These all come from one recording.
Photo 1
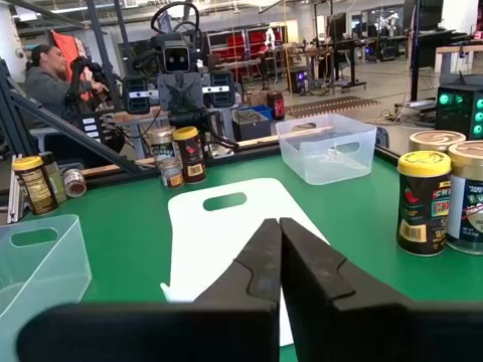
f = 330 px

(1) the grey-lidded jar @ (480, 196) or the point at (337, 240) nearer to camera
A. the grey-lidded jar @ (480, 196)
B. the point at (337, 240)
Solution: A. the grey-lidded jar @ (480, 196)
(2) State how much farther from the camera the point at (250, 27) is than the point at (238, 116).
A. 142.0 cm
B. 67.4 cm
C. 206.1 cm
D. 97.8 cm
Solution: C. 206.1 cm
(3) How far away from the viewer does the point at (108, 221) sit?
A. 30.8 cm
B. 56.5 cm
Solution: B. 56.5 cm
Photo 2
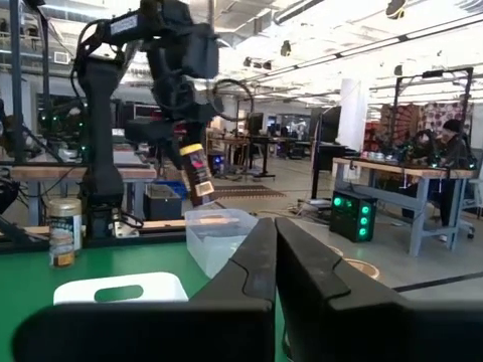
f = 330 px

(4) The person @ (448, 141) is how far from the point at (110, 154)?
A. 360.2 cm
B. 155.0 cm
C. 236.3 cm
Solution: A. 360.2 cm
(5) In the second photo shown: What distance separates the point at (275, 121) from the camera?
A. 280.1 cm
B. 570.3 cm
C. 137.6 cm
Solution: B. 570.3 cm
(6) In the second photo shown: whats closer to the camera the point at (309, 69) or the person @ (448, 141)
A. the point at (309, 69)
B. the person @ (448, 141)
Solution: B. the person @ (448, 141)
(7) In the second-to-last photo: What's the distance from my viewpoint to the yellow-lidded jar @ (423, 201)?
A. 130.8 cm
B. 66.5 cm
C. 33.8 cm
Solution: C. 33.8 cm
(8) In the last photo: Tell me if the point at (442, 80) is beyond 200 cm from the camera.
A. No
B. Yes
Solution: B. Yes
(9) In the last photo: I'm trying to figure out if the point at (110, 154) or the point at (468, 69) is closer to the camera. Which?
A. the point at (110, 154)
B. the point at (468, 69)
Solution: A. the point at (110, 154)
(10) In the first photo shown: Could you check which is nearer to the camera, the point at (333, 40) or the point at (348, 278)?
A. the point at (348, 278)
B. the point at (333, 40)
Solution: A. the point at (348, 278)
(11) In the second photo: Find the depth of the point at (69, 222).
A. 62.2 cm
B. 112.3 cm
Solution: A. 62.2 cm
